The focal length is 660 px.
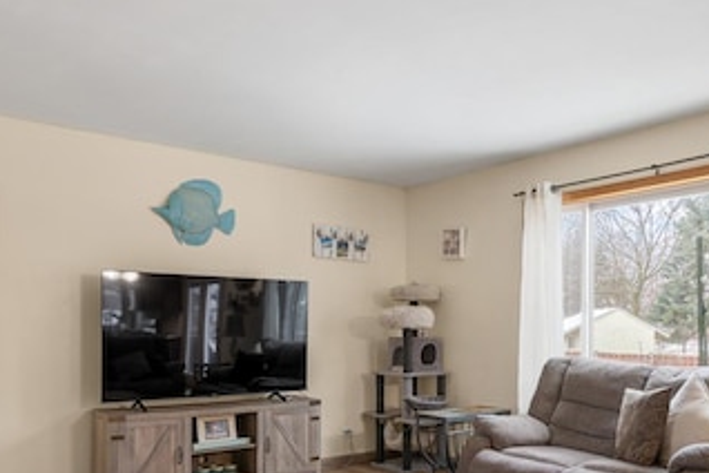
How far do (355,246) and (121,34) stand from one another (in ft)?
9.47

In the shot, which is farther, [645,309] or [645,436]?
[645,309]

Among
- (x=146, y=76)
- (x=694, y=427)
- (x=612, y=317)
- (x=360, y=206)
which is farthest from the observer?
(x=360, y=206)

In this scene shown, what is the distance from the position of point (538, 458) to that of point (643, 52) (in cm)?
205

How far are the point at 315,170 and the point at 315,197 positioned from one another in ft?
0.69

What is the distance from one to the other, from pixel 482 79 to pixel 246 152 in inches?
82.0

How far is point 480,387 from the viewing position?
199 inches

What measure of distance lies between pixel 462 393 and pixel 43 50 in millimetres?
3647

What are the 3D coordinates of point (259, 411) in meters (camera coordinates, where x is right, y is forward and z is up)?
(-0.63, 4.45, -1.20)

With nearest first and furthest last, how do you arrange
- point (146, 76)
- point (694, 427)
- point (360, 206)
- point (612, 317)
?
point (694, 427) → point (146, 76) → point (612, 317) → point (360, 206)

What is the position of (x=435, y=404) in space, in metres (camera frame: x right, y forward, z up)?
(0.63, 4.92, -1.30)

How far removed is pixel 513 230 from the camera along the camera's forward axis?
496 cm

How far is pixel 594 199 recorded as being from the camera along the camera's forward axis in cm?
446

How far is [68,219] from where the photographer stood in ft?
14.5

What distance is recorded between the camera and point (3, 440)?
4039 millimetres

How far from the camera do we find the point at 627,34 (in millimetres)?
2874

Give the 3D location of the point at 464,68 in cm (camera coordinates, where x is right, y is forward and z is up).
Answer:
(55, 333, 80)

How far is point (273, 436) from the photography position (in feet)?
14.7

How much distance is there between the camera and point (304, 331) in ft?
16.3

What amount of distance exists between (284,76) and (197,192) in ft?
5.41

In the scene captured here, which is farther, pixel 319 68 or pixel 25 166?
pixel 25 166

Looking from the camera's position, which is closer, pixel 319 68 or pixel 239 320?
pixel 319 68

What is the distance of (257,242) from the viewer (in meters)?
5.15
